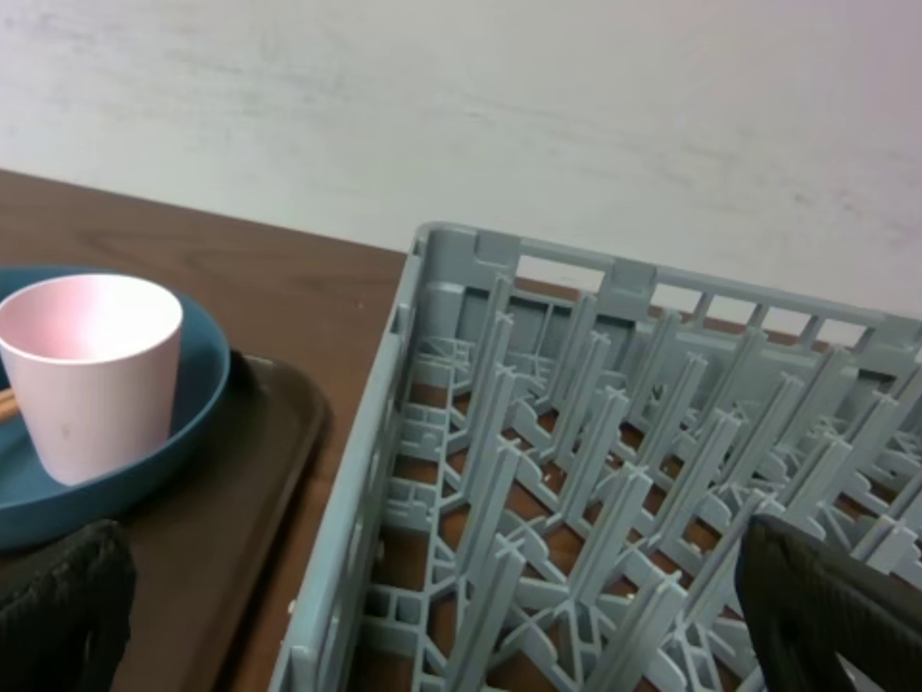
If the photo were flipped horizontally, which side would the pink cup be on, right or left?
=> Right.
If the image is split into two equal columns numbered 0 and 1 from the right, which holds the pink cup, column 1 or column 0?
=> Column 1.
